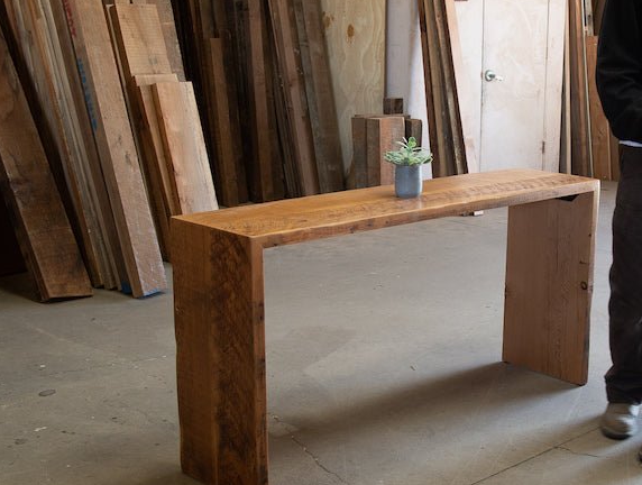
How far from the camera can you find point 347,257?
5.21 m

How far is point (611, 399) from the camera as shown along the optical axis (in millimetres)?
2930

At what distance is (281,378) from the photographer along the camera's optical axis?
3451 millimetres

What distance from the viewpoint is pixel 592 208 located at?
10.2 ft

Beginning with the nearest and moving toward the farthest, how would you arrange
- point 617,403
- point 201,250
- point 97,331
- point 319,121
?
1. point 201,250
2. point 617,403
3. point 97,331
4. point 319,121

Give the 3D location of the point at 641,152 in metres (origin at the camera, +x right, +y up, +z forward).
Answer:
(0.95, 0.27, 2.64)

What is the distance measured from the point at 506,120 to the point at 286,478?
15.7 ft

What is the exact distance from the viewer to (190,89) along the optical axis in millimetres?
4798

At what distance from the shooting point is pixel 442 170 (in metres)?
6.20

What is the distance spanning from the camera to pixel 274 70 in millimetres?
6818

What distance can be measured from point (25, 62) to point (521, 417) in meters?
3.09

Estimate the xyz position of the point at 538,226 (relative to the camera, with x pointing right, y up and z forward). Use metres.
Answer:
(0.80, 0.06, 3.31)

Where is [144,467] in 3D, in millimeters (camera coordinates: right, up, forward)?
(-524, -673, 2781)

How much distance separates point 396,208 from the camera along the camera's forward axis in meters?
2.70

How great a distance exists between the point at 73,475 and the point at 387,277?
2.36 m

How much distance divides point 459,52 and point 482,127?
738 millimetres

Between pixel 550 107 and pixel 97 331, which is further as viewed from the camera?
pixel 550 107

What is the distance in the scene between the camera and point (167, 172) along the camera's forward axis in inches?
186

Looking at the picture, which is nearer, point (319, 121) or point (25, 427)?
point (25, 427)

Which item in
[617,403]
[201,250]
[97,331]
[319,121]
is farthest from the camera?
[319,121]

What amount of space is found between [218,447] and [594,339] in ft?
6.37

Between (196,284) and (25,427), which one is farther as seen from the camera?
(25,427)

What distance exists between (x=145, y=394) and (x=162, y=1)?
8.76 ft
